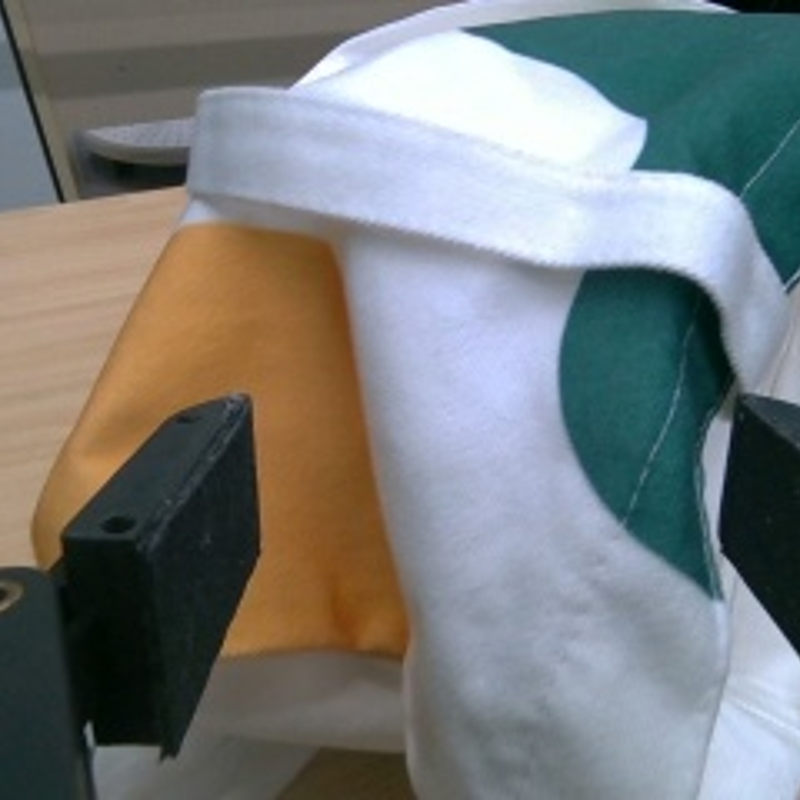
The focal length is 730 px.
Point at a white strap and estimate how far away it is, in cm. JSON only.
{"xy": [348, 161], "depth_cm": 14.2}
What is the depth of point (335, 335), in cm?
17.5
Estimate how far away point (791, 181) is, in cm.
14.9
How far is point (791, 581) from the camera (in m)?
0.086
